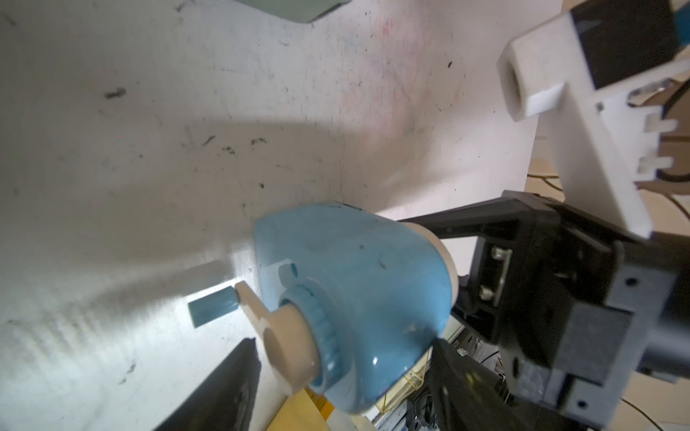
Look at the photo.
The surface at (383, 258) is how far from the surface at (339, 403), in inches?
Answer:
Straight line: 1.9 inches.
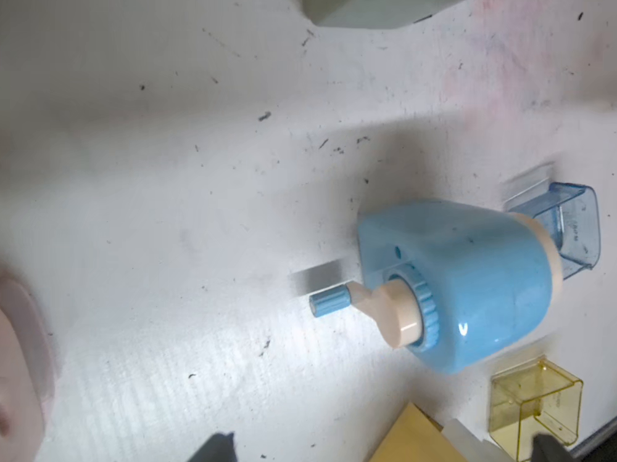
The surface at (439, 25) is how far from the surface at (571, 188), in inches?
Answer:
Straight line: 5.5 inches.
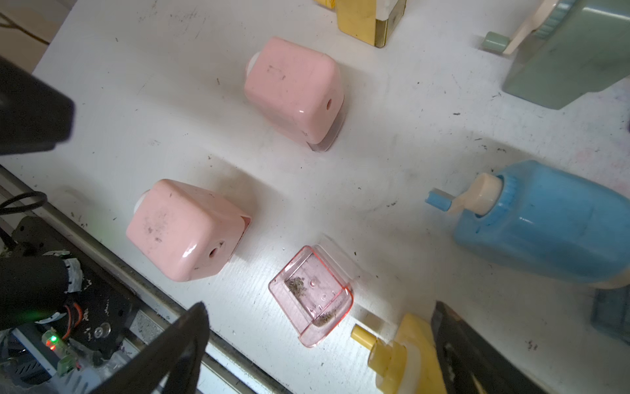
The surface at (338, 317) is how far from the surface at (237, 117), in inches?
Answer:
Straight line: 9.0 inches.
